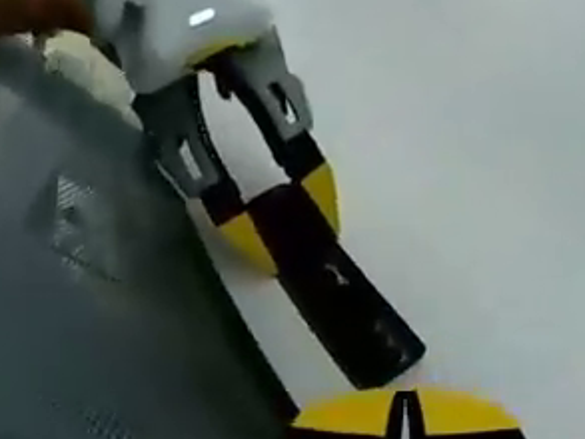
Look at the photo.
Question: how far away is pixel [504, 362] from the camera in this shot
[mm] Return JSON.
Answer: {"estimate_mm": 196}

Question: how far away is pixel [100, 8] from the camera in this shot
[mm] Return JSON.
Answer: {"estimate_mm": 147}

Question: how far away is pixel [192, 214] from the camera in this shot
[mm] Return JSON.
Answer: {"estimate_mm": 321}

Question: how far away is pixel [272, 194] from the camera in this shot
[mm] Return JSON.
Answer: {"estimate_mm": 281}

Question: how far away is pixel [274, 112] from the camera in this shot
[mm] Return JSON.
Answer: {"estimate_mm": 231}

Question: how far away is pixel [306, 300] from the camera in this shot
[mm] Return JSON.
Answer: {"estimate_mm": 236}

